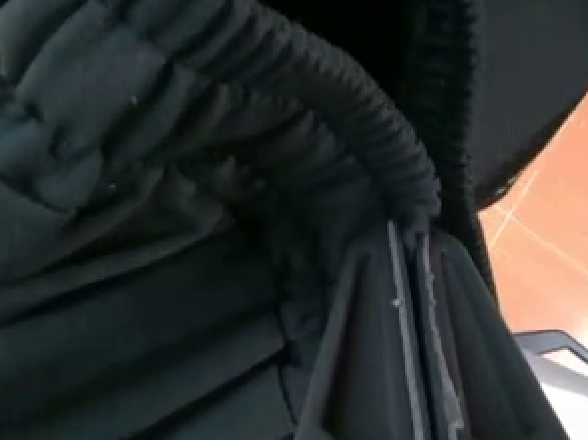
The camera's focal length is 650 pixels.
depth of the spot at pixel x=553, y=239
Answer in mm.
I'd estimate 1216 mm.
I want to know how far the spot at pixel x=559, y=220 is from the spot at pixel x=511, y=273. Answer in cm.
Approximately 14.8 cm.
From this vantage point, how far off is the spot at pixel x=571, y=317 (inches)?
The camera is 46.1 in from the spot at pixel x=571, y=317.
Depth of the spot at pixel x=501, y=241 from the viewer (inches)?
Roughly 47.7 in.
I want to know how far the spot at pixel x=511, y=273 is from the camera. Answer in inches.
Its depth is about 47.2 in.
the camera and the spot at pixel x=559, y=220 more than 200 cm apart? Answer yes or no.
no
